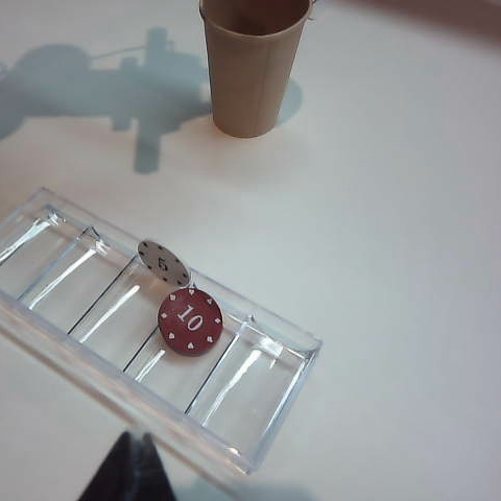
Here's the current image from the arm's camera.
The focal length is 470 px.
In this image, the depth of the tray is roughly 28.8 centimeters.
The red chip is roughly 3.9 centimeters across.
